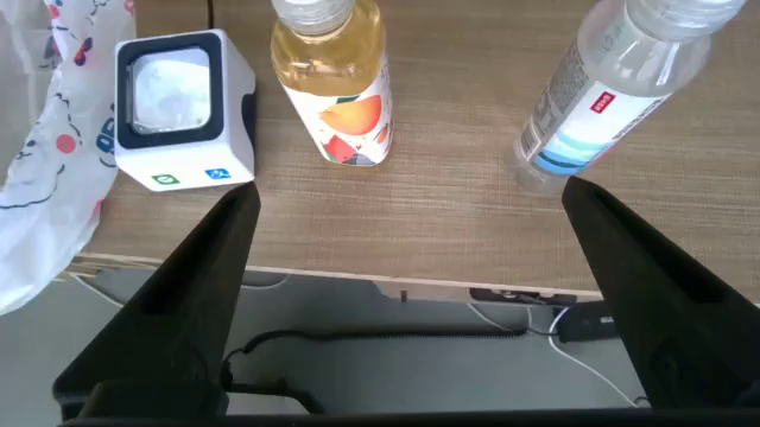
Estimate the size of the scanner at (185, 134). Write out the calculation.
Physical span ≈ 12.4 cm
Edge pixels: (185, 34), (185, 189)
Apparent span = 189 - 34 = 155 px
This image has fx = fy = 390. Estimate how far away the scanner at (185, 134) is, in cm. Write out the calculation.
Distance from the camera = focal length * physical span / apparent span = 390 * 12.4 / 155 = 31.2 cm
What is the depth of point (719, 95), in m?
0.330
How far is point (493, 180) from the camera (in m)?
0.323
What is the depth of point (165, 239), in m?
0.331
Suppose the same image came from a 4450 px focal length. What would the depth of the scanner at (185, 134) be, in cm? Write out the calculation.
Distance from the camera = focal length * physical span / apparent span = 4450 * 12.4 / 155 = 356.0 cm
